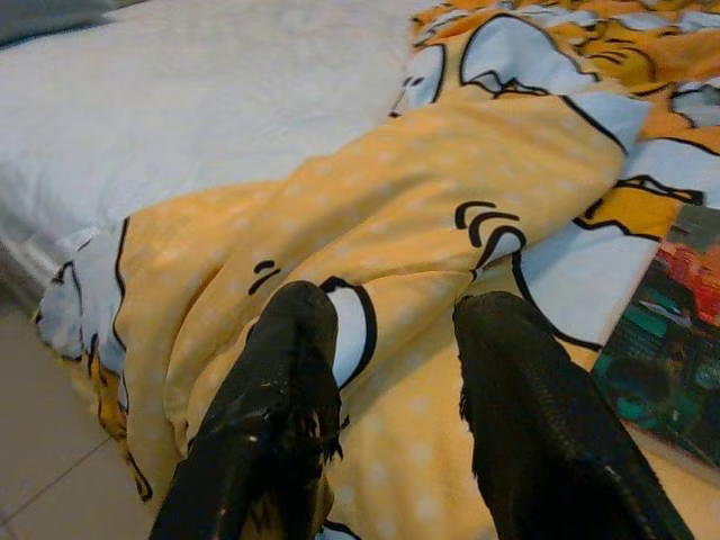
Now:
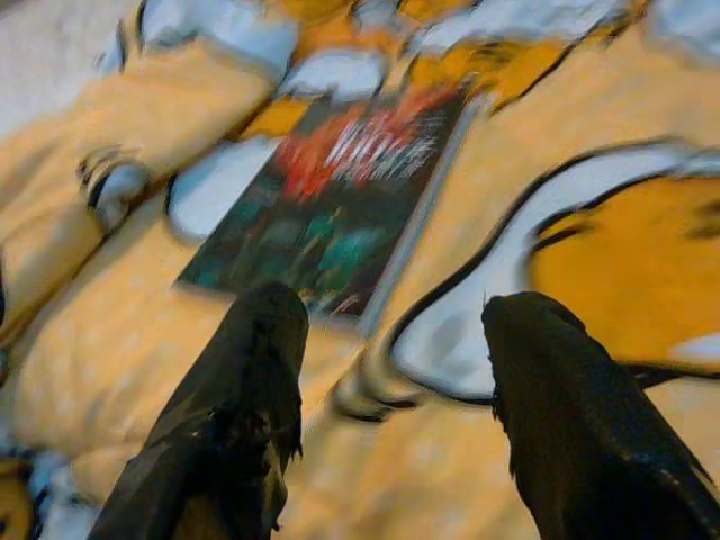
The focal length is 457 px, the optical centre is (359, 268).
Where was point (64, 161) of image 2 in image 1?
[434, 202]
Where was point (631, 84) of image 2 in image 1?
out of view
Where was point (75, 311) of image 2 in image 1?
[436, 386]
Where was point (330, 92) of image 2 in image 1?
[698, 196]
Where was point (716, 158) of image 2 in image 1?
out of view
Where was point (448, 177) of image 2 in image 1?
out of view
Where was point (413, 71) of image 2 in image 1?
out of view
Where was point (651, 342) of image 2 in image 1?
out of view
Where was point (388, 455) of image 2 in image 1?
out of view
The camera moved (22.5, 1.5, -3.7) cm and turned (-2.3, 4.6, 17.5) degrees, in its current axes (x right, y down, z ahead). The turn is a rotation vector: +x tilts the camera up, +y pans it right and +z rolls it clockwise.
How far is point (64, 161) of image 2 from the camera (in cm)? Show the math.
In image 1: (434, 202)
Lens distortion: small
Without the rotation = (434, 202) rotated by (2.3, -4.6, -17.5) degrees = (372, 170)
Parallax in x = 372 − 64 = 308 px
Pixels from centre = 372 − 359 = 13 px
Depth = (focal length × move right − pixels from centre × move ahead) / parallax = (457 × 22.5 − 13 × (-3.7)) / 308 = (10282.5 − (-48.1)) / 308 = 10330.6 / 308 = 33.5 cm
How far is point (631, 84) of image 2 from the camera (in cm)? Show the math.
In image 1: out of view, so can't triangulate
Depth ≈ 29.4 cm
